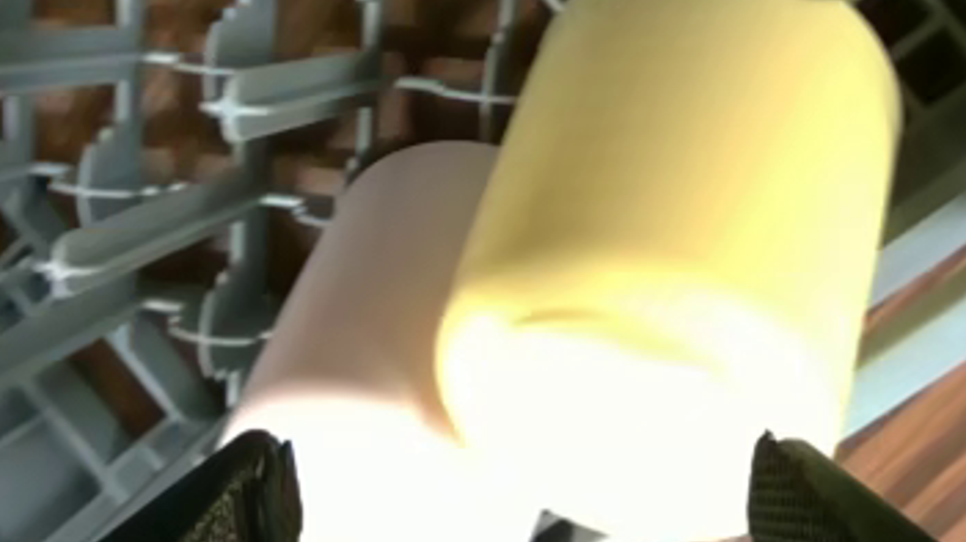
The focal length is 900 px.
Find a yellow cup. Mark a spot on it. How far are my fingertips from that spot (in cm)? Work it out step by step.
Where the fingertips would meet: pixel (520, 477), depth ≈ 9.5 cm
Yellow cup: pixel (650, 331), depth ≈ 12.8 cm
Ahead = object depth − fingertip depth = 12.8 − 9.5 = 3.3 cm
Right of the fingertips ≈ 1.9 cm
Down from the fingertips ≈ -0.9 cm
Distance = √(ahead² + right² + down²) = √(3.3² + 1.9² + (-0.9)²) = 3.9 cm
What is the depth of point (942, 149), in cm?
19.6
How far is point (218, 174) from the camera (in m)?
0.24
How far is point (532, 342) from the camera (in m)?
0.13
